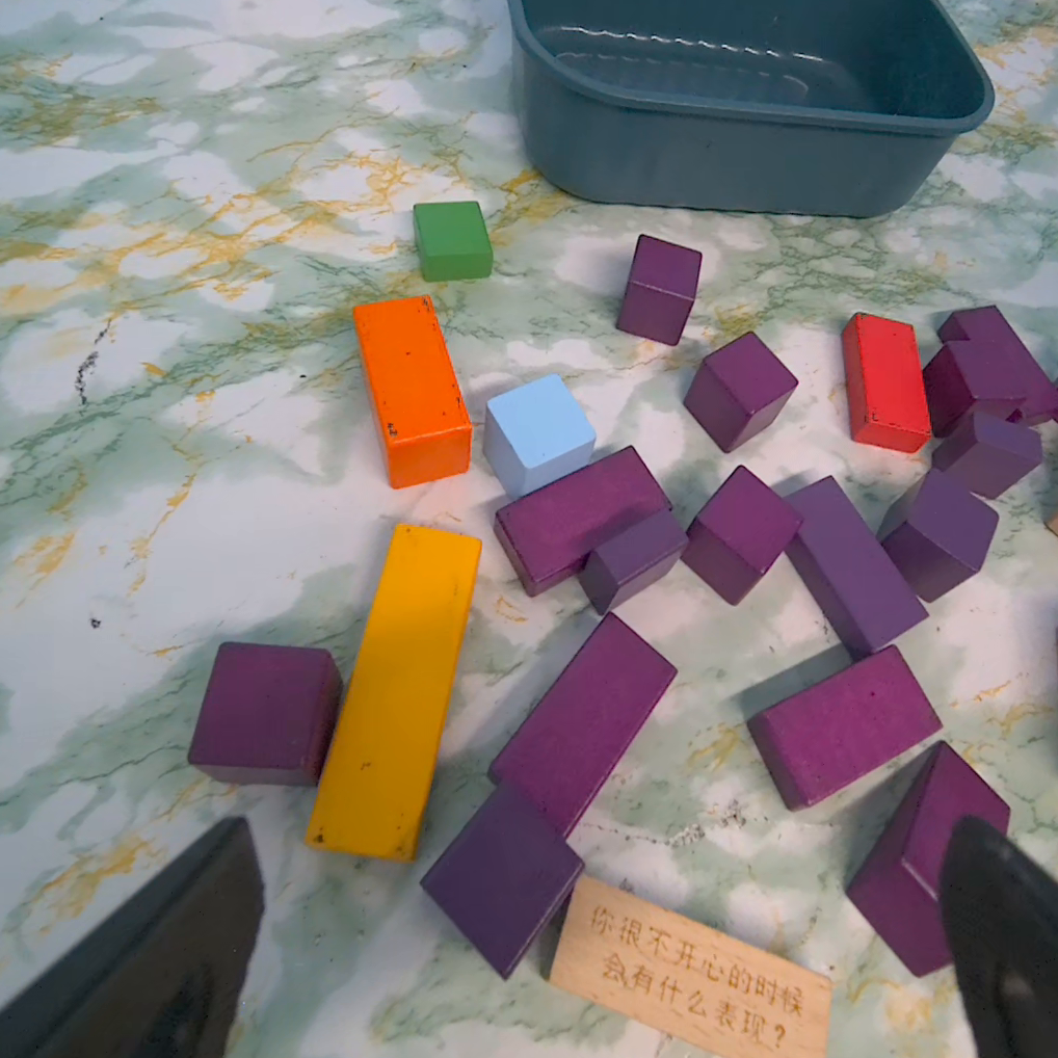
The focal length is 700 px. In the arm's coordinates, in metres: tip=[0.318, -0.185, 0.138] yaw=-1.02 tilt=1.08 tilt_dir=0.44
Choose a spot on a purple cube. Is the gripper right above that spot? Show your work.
Purple cube: at (272, 688)
Where the gripper would land: (511, 904)
Gap right in the picture ≈ -0.068 m
Gap up in the picture ≈ 0.046 m
Picture right, in the arm's axes = (cos(yaw), sin(yaw)) = (cos(-1.02), sin(-1.02)) = (0.523, -0.852)
Picture up, in the arm's axes = (-sin(yaw), cos(yaw)) = (0.852, 0.523)
Move = gap right * picture right + gap up * picture up = -0.068 * (0.523, -0.852) + 0.046 * (0.852, 0.523) = (0.004, 0.082) m
Goal = tip + move = (0.318, -0.185) + (0.004, 0.082) = (0.322, -0.103) m
Length of the move = sqrt(0.004^2 + 0.082^2) = 0.082 m
Lined up (within 0.02 m)? 0.082 >= 0.02, so no
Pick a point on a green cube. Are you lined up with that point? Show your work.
Green cube: at (452, 238)
Where the gripper would land: (511, 904)
Gap right in the picture ≈ -0.038 m
Gap up in the picture ≈ 0.235 m
Picture right, in the arm's axes = (cos(yaw), sin(yaw)) = (cos(-1.02), sin(-1.02)) = (0.523, -0.852)
Picture up, in the arm's axes = (-sin(yaw), cos(yaw)) = (0.852, 0.523)
Move = gap right * picture right + gap up * picture up = -0.038 * (0.523, -0.852) + 0.235 * (0.852, 0.523) = (0.180, 0.155) m
Goal = tip + move = (0.318, -0.185) + (0.180, 0.155) = (0.498, -0.030) m
Length of the move = sqrt(0.180^2 + 0.155^2) = 0.238 m
Lined up (within 0.02 m)? 0.238 >= 0.02, so no
